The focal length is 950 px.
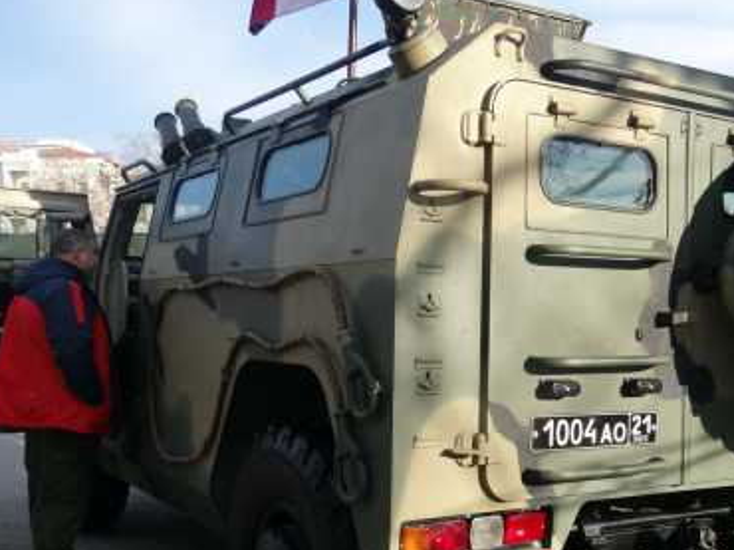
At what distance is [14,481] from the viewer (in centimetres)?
863

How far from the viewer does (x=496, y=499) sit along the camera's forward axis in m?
3.03

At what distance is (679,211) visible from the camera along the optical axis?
3.50m

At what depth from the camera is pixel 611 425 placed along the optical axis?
3281 millimetres

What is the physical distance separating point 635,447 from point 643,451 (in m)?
0.04

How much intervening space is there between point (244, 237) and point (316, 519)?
1.37 m

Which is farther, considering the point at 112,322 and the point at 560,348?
the point at 112,322

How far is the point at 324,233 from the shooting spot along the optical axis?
3420mm

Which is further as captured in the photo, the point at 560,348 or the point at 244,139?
the point at 244,139

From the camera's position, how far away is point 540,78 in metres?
3.29

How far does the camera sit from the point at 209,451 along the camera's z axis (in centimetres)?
424

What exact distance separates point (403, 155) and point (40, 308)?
246 cm

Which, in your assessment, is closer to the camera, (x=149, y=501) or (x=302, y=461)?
(x=302, y=461)

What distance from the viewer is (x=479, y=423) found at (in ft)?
10.0

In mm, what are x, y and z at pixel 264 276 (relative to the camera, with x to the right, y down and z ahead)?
(-397, 10, 3750)

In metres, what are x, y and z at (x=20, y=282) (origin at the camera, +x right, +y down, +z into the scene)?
(-1.73, 0.04, 4.88)

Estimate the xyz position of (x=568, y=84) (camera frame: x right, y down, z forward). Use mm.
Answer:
(705, -664, 3346)

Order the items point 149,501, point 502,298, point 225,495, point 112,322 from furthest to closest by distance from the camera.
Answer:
point 149,501, point 112,322, point 225,495, point 502,298

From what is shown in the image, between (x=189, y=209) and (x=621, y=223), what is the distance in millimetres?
2364

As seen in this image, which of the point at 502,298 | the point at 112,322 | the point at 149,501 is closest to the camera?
the point at 502,298

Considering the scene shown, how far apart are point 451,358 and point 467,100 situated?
84 centimetres

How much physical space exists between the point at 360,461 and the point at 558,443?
2.28ft

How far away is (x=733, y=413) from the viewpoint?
3.53 meters
